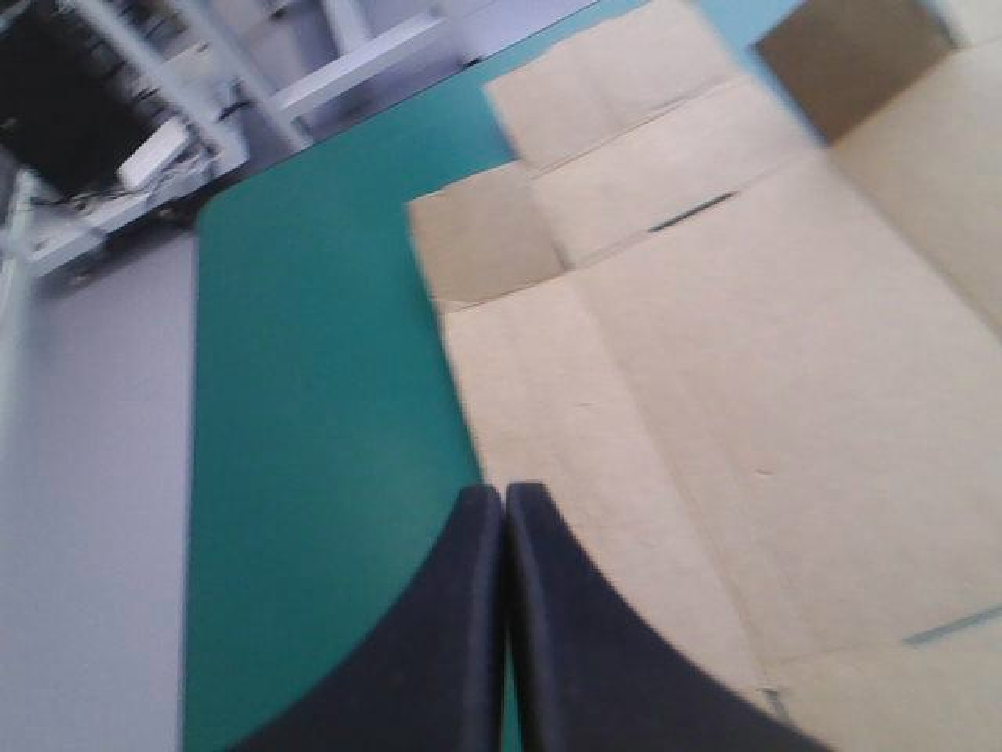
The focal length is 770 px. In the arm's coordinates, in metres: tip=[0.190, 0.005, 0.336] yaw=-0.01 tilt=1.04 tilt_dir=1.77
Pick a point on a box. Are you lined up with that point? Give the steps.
Box: at (736, 361)
Spot straight below the gripper: below the image
Error right in the image ≈ 0.046 m
Error up in the image ≈ 0.199 m
Image right, in the arm's axes = (cos(yaw), sin(yaw)) = (cos(-0.01), sin(-0.01)) = (1.000, -0.010)
Image up, in the arm's axes = (-sin(yaw), cos(yaw)) = (0.010, 1.000)
Move = error right × image right + error up × image up = 0.046 × (1.000, -0.010) + 0.199 × (0.010, 1.000) = (0.048, 0.199) m
New position = tip + move = (0.190, 0.005) + (0.048, 0.199) = (0.238, 0.204) m
Distance to move = √(0.048² + 0.199²) = 0.205 m
Lined up (within 0.02 m)? 0.205 ≥ 0.02, so no
